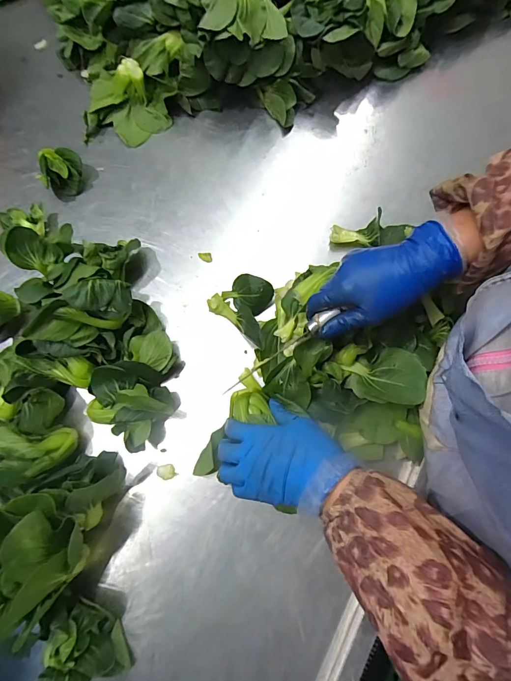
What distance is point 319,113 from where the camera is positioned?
524mm

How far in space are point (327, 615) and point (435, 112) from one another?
2.169 feet

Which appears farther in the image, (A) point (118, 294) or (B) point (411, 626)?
(A) point (118, 294)

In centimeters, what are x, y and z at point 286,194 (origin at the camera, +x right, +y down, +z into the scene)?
(4.2, -20.1, 50.3)

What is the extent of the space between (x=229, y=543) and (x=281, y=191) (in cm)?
44.6

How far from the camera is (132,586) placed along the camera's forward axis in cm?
39.0

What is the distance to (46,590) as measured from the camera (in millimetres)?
334

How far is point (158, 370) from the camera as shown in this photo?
16.41 inches

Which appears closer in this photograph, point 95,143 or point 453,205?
point 453,205

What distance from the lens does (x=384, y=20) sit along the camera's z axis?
0.502m

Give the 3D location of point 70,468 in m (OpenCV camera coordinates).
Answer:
(-0.200, 0.139, 0.394)

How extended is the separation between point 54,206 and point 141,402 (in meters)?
0.313

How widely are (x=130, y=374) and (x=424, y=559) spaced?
32.7 cm

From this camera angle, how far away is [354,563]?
286mm

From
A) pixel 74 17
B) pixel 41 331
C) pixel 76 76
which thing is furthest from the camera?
pixel 76 76

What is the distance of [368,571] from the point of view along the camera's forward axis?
0.278 meters

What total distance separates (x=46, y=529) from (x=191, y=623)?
182mm

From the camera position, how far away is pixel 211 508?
0.409 metres

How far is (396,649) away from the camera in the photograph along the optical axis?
25.9 cm

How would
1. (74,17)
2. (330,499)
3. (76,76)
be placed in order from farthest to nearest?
(76,76)
(74,17)
(330,499)

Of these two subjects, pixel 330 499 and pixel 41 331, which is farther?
pixel 41 331

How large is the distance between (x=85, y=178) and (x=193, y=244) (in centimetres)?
18.6

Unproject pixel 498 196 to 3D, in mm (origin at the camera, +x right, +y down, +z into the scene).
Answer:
(207, -122, 309)
